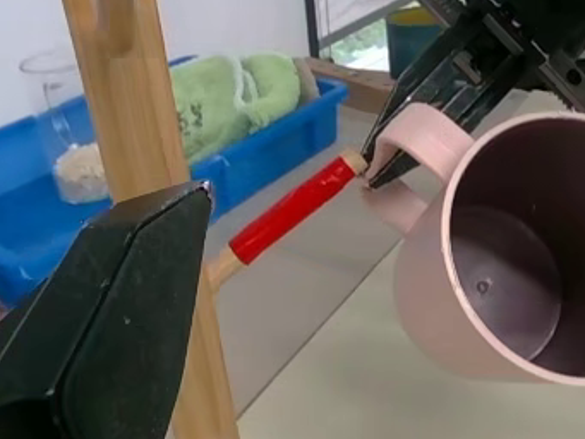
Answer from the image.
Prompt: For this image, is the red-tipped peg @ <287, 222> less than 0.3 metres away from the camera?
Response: yes

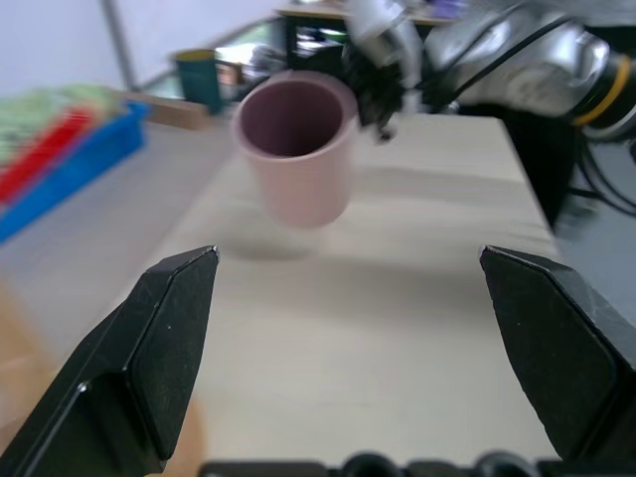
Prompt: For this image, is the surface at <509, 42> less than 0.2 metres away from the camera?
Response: no

